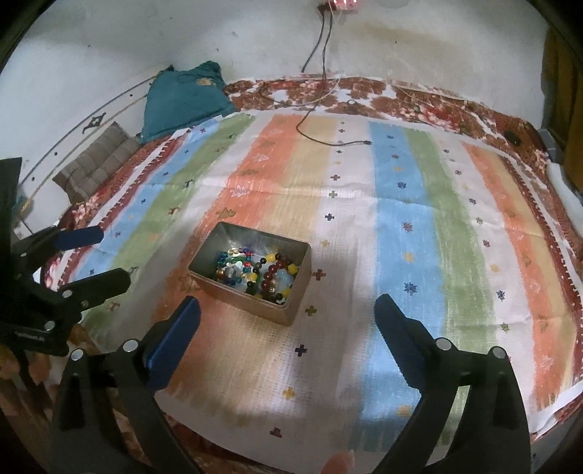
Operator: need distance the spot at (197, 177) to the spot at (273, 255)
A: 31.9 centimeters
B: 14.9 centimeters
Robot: A
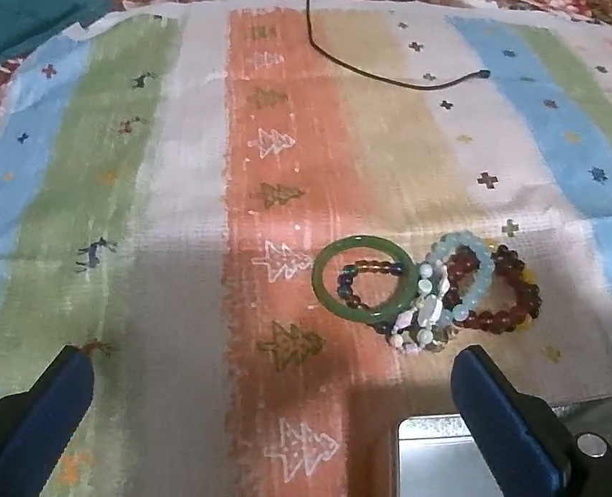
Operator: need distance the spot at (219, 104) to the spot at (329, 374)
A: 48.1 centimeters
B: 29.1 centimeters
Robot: B
